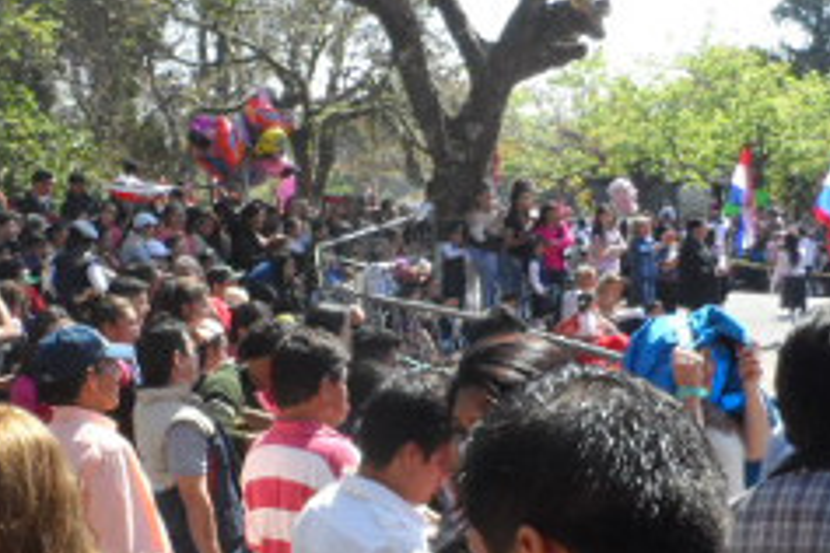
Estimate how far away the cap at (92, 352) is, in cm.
450.0
